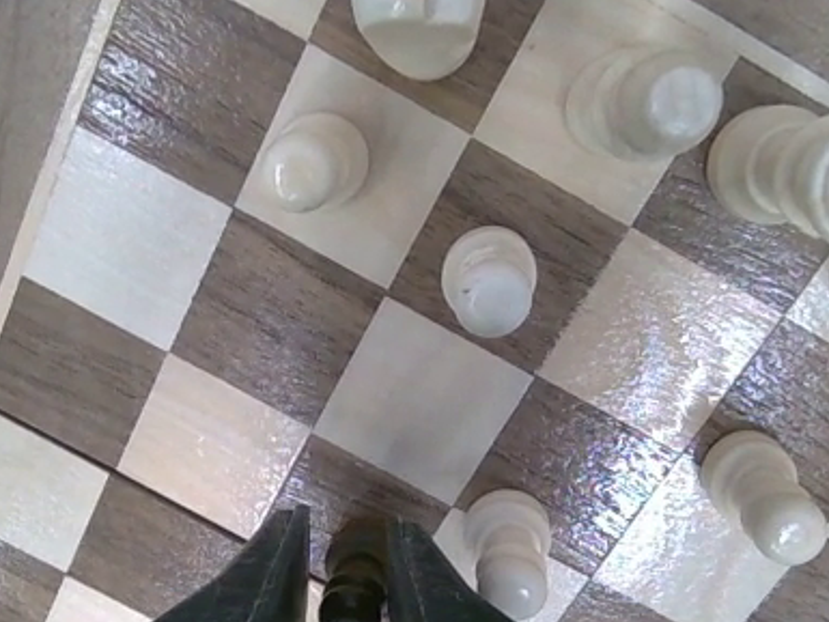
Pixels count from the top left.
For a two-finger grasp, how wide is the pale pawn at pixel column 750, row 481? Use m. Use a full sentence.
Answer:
The width across the pale pawn at pixel column 750, row 481 works out to 0.014 metres.
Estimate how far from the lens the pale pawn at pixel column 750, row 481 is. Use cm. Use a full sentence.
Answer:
Measured from the camera, the pale pawn at pixel column 750, row 481 is 13.8 centimetres away.
